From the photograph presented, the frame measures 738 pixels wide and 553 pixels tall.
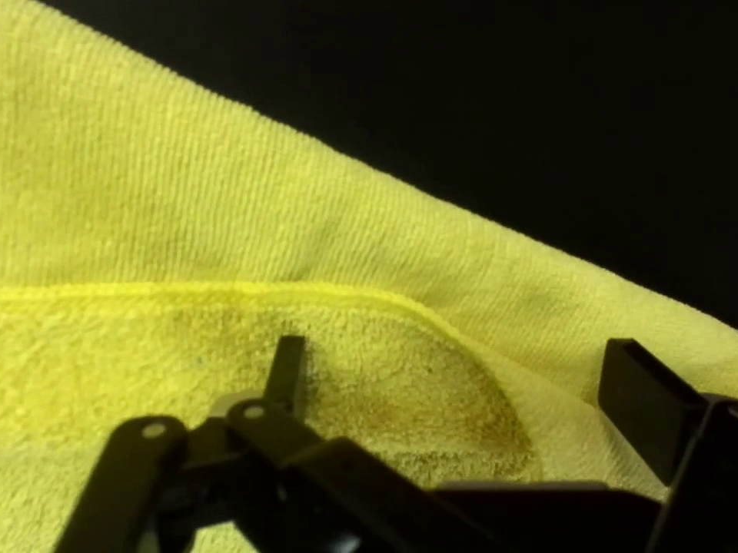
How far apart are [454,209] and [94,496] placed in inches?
4.34

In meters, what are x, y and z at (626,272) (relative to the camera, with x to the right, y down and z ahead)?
(0.080, -0.001, 0.178)

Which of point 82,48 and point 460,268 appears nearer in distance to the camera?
point 82,48

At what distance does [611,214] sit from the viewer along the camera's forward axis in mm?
171

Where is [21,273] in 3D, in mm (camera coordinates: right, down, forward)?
(-88, -1, 140)

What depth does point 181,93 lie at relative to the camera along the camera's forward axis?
0.439ft

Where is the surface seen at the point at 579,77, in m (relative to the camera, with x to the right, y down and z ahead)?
(0.058, -0.055, 0.158)

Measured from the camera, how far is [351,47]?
0.474 ft

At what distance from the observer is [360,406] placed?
0.16m

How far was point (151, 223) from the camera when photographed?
141 millimetres

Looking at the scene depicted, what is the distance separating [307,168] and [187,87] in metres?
0.04

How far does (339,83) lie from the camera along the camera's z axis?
147 mm

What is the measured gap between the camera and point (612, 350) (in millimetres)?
157

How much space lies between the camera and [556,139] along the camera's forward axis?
161mm

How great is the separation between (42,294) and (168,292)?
0.03m

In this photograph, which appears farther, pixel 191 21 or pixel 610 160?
pixel 610 160

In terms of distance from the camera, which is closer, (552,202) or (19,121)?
(19,121)

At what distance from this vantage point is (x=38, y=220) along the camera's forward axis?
137mm

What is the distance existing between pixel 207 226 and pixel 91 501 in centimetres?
7.4

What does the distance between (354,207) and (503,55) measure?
0.188ft
